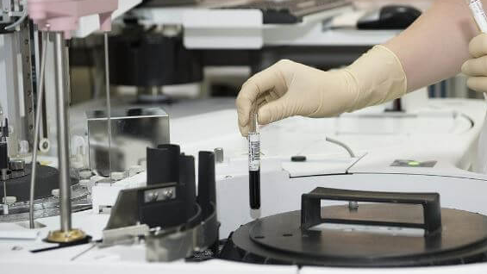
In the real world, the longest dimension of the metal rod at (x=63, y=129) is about 0.22 meters.
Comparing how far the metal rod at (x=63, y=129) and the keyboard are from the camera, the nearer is the metal rod.
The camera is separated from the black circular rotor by 1.59 meters.
